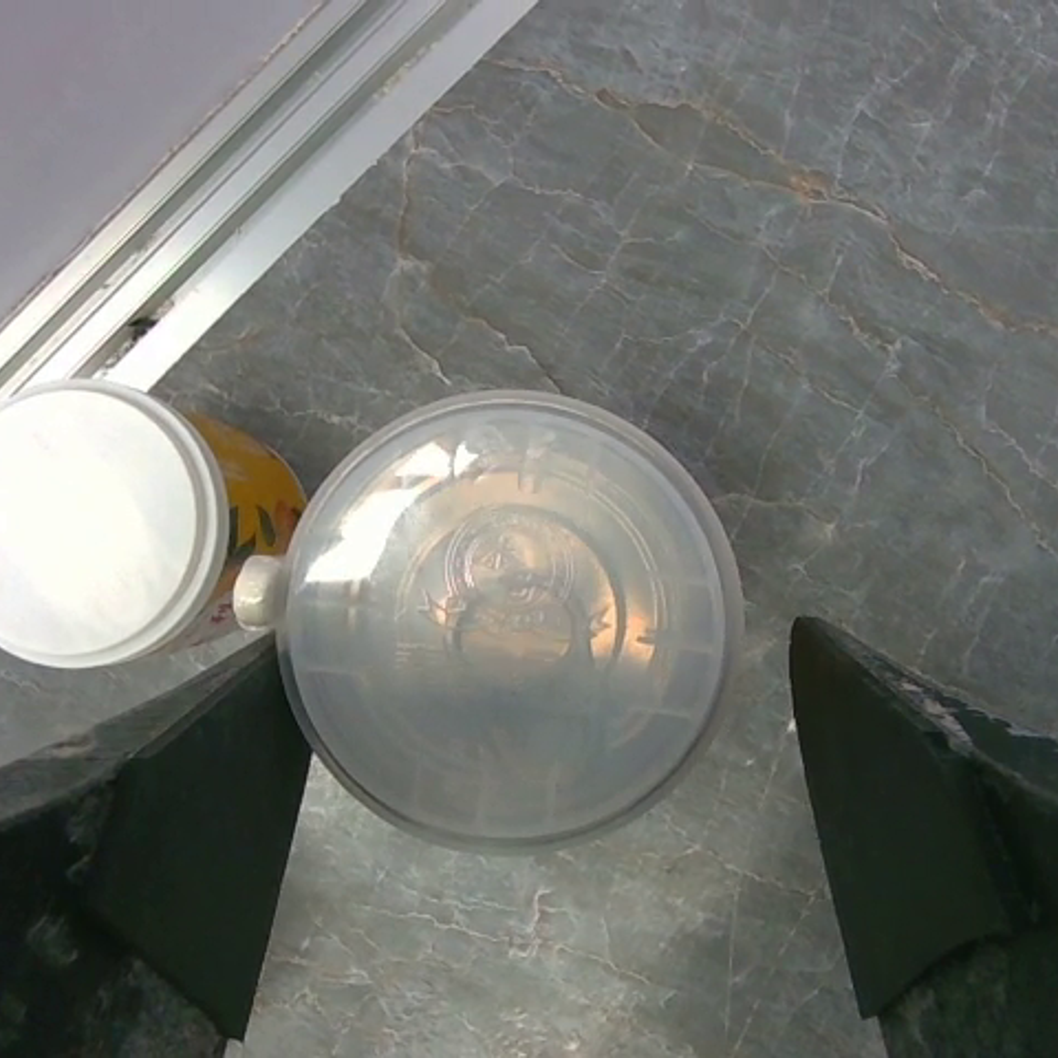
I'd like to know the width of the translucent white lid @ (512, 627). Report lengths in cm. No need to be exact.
6 cm.

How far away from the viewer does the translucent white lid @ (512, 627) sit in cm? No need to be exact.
12 cm.

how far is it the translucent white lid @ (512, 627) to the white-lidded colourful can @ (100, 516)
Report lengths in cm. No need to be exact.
12 cm.

